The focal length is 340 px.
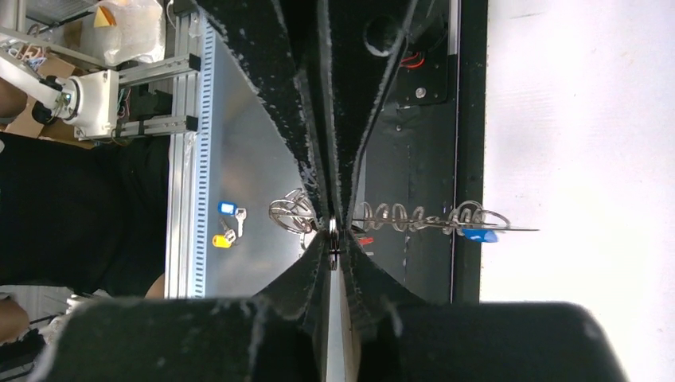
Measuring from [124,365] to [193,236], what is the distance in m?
0.723

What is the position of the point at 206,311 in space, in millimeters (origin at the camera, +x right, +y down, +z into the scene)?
(-13, 11, 33)

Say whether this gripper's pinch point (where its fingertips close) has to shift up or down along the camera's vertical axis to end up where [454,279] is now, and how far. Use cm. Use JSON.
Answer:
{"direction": "down", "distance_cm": 9.6}

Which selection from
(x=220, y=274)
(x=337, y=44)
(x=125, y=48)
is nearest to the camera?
(x=337, y=44)

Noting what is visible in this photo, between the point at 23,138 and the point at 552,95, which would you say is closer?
the point at 552,95

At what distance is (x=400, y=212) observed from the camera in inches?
19.06

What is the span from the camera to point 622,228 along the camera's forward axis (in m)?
0.369

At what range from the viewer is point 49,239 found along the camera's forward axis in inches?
30.45

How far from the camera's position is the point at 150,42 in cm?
200.2

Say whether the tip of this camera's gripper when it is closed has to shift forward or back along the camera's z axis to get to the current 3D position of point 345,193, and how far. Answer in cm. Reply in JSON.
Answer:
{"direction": "back", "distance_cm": 2.5}

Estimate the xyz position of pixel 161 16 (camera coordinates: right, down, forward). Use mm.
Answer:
(-1024, -1028, 1969)

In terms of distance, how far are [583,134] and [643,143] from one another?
0.177ft

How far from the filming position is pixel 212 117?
0.676 m

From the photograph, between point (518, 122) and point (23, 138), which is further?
point (23, 138)

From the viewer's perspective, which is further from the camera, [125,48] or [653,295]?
[125,48]

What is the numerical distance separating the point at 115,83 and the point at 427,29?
72.3cm

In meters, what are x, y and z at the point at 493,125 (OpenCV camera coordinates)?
(0.197, -0.087, 0.434)

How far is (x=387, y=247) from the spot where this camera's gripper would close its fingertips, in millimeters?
360

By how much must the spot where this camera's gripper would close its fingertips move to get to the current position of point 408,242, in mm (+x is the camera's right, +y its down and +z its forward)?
(100, 50, 333)

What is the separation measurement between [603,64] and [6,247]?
3.528 feet

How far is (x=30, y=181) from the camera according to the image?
29.57 inches

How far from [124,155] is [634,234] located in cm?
104.8

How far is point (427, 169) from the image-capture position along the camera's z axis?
1.548ft

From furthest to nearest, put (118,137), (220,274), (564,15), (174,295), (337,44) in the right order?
1. (118,137)
2. (174,295)
3. (220,274)
4. (564,15)
5. (337,44)

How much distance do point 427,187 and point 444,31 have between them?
0.210m

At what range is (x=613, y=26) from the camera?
378 millimetres

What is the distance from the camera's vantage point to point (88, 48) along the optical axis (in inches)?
90.46
